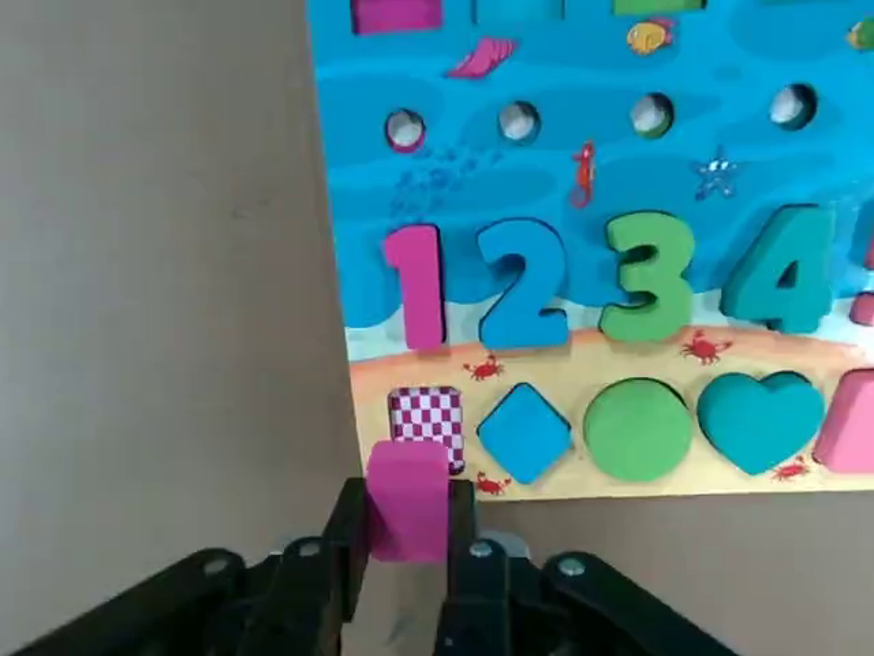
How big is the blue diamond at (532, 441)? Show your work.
Physical span ≈ 2.6 cm
Endpoints: (497, 406), (554, 463)
Span in the image = √((554 − 497)² + (463 − 406)²) = 81 px
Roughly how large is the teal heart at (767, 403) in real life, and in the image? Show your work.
Physical span ≈ 3.3 cm
Endpoints: (720, 451), (796, 375)
Span in the image = √((796 − 720)² + (451 − 375)²) = 107 px
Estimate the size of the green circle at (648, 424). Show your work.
Physical span ≈ 3.2 cm
Endpoints: (591, 453), (684, 407)
Span in the image = √((684 − 591)² + (453 − 407)²) = 104 px
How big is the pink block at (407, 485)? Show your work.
Physical span ≈ 3.2 cm
Endpoints: (407, 442), (407, 561)
Span in the image = 561 − 442 = 119 px
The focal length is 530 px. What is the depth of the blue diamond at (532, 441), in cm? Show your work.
Distance from the camera = focal length × physical span / span in the image = 530 × 2.6 / 81 = 17.0 cm
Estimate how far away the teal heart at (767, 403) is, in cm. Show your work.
Distance from the camera = focal length × physical span / span in the image = 530 × 3.3 / 107 = 16.3 cm
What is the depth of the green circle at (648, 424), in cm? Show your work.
Distance from the camera = focal length × physical span / span in the image = 530 × 3.2 / 104 = 16.3 cm
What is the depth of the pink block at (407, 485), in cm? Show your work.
Distance from the camera = focal length × physical span / span in the image = 530 × 3.2 / 119 = 14.3 cm
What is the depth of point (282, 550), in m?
0.125
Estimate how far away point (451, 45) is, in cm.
14.3
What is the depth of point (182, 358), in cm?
18.0
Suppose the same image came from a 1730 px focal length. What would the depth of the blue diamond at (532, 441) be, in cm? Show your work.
Distance from the camera = focal length × physical span / span in the image = 1730 × 2.6 / 81 = 55.5 cm
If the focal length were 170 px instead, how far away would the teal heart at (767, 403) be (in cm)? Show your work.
Distance from the camera = focal length × physical span / span in the image = 170 × 3.3 / 107 = 5.2 cm
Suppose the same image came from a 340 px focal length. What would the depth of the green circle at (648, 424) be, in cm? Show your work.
Distance from the camera = focal length × physical span / span in the image = 340 × 3.2 / 104 = 10.5 cm
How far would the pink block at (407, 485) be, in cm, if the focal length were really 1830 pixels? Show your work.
Distance from the camera = focal length × physical span / span in the image = 1830 × 3.2 / 119 = 49.2 cm
